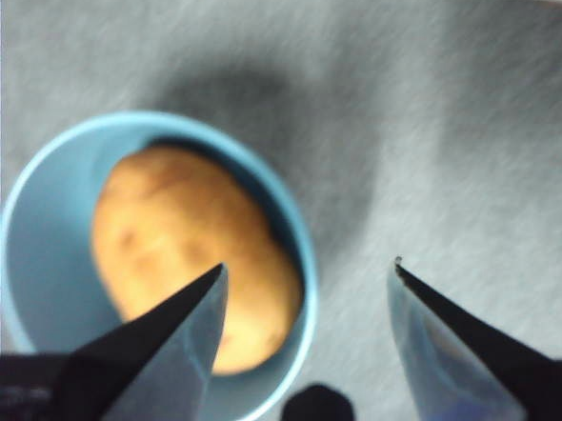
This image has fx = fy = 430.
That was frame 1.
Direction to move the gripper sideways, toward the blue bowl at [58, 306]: left.
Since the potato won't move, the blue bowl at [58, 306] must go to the right in the image to meet it.
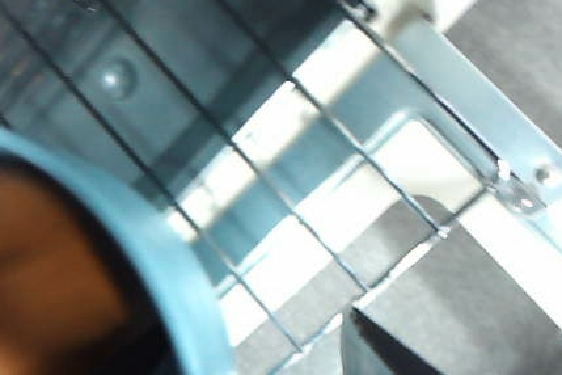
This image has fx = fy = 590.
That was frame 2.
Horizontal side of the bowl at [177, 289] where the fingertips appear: right
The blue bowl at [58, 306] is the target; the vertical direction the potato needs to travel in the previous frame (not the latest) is down.
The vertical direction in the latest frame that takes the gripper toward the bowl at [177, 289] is up.
